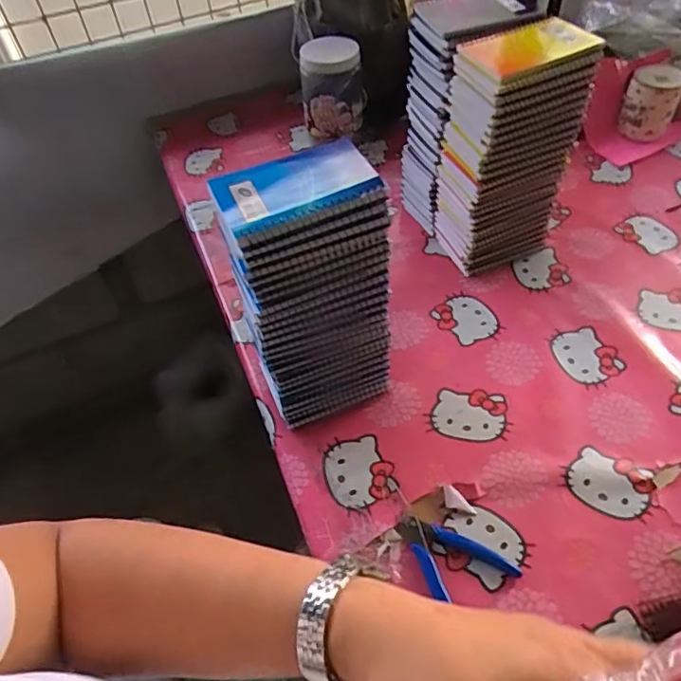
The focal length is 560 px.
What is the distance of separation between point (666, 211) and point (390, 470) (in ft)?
1.93

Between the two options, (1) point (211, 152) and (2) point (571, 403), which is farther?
(1) point (211, 152)

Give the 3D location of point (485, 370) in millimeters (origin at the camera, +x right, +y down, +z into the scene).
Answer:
(175, 36, 674)

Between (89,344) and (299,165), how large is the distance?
1005 millimetres

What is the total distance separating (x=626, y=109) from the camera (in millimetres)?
918

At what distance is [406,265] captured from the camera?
0.81m

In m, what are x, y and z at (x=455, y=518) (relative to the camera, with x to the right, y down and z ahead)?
(0.117, 0.181, 0.567)

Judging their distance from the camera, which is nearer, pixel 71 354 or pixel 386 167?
pixel 386 167

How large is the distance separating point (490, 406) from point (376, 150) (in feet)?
1.74

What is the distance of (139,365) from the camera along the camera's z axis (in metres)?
1.36

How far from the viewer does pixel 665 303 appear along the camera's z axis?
721mm

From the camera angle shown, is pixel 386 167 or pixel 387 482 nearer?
pixel 387 482

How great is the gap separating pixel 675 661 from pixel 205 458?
4.325ft

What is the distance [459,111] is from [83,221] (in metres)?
0.70

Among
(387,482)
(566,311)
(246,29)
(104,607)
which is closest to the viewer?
(104,607)

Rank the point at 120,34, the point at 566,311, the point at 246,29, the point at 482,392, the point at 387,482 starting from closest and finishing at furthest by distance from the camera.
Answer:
the point at 387,482 → the point at 482,392 → the point at 566,311 → the point at 120,34 → the point at 246,29

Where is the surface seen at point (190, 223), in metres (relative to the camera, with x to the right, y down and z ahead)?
(-0.234, -0.182, 0.869)

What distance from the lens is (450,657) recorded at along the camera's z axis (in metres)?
0.22

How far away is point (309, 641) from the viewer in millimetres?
252

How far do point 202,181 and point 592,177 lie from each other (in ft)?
2.09

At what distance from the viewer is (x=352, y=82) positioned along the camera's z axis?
91.9 cm

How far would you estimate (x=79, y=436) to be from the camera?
1.36 m

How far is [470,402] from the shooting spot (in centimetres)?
65.1
